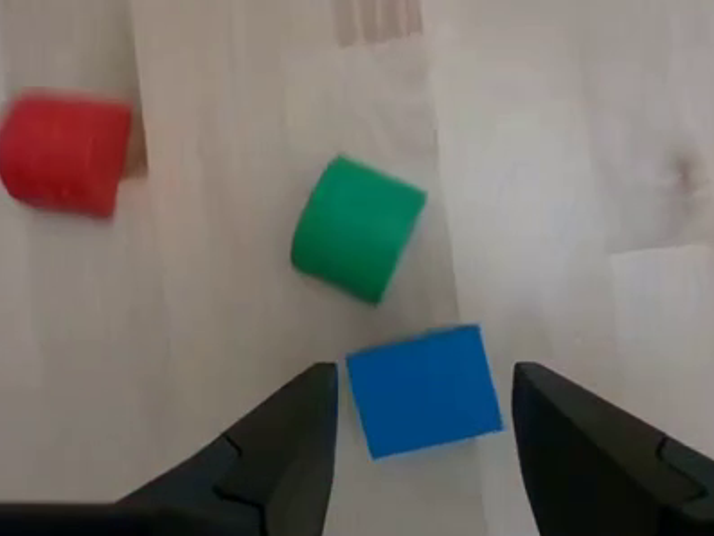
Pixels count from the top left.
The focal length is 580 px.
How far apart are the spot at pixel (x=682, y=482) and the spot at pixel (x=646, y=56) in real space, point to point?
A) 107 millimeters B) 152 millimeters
B) 152 millimeters
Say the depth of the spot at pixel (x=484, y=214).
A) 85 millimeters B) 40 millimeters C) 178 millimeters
C) 178 millimeters
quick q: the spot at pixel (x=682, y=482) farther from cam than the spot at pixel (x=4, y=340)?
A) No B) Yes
A) No
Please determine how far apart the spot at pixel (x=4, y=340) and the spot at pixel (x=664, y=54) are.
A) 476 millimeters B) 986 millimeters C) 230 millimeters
C) 230 millimeters
